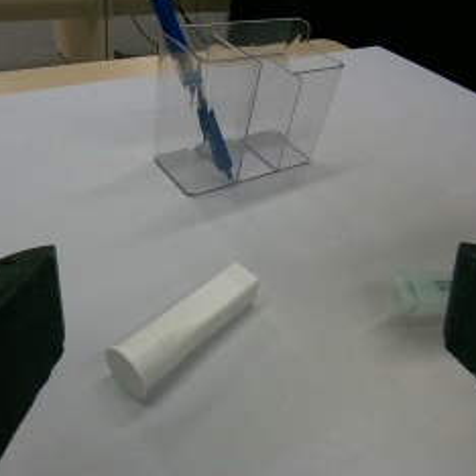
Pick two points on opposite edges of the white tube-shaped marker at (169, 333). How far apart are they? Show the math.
True size ≈ 8.9 cm
Edge pixels: (118, 379), (245, 268)
Size in pixels = √((245 - 118)² + (379 - 268)²) = 169 px
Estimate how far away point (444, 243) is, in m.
0.327
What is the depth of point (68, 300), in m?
0.242
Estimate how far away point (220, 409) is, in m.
0.207
